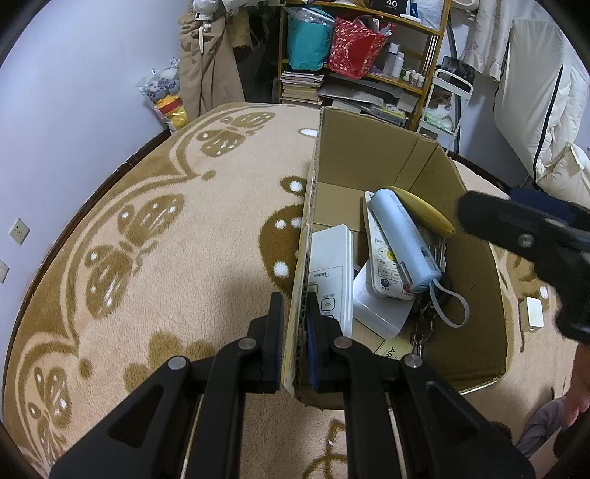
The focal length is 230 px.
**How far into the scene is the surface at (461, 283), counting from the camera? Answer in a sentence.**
The distance from the camera to the surface at (461, 283) is 15.4 centimeters.

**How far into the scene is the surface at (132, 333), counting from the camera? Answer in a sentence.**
The distance from the camera to the surface at (132, 333) is 17.2 centimeters.

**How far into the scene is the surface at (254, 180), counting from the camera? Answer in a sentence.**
The distance from the camera to the surface at (254, 180) is 29.6 centimeters.

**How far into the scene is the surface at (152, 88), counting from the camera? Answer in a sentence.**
The distance from the camera to the surface at (152, 88) is 71.2 centimeters.

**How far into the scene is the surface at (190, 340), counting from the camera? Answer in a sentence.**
The distance from the camera to the surface at (190, 340) is 17.7 centimeters.

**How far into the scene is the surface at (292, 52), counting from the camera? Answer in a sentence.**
The distance from the camera to the surface at (292, 52) is 73.7 centimeters.

